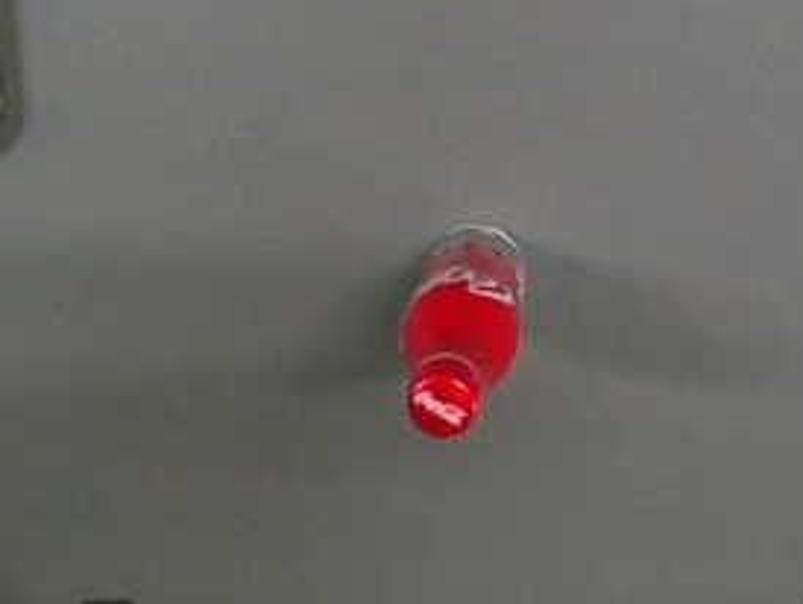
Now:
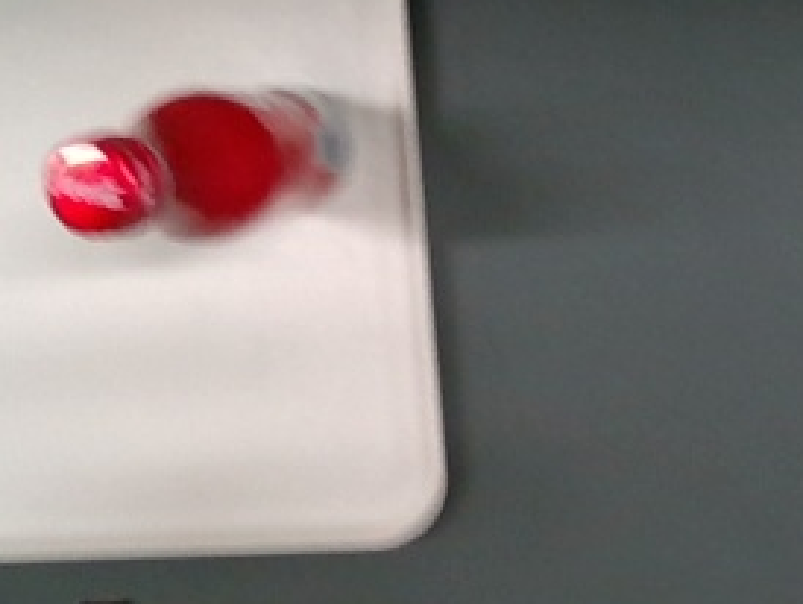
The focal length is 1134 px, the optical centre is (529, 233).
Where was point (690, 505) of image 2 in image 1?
[208, 147]
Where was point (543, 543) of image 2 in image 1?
[88, 173]
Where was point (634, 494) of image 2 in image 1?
[162, 134]
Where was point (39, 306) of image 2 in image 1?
out of view
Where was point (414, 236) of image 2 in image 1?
out of view
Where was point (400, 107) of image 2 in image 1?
out of view
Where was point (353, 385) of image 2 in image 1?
out of view
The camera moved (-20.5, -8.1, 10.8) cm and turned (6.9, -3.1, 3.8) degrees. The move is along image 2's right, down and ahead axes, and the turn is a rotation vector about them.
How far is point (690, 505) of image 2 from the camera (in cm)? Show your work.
Match in image 1: (208, 147)
Lens distortion: small
With the camera's turn undone = (208, 147) rotated by (-6.9, 3.1, -3.8) degrees = (273, 303)
Parallax in x = 273 - 690 = -417 px
Pixels from centre = 273 - 529 = -256 px
Depth = (focal length × move right - pixels from centre × move ahead) / parallax = (1134 × (-20.5) - (-256) × 10.8) / (-417) = (-23247 - (-2764.8)) / (-417) = -20482.2 / (-417) = 49.1 cm
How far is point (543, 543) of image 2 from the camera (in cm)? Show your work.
Match in image 1: (88, 173)
Lens distortion: small
With the camera's turn undone = (88, 173) rotated by (-6.9, 3.1, -3.8) degrees = (158, 336)
Parallax in x = 158 - 543 = -385 px
Pixels from centre = 158 - 529 = -371 px
Depth = (focal length × move right - pixels from centre × move ahead) / parallax = (1134 × (-20.5) - (-371) × 10.8) / (-385) = (-23247 - (-4006.8)) / (-385) = -19240.2 / (-385) = 50.0 cm
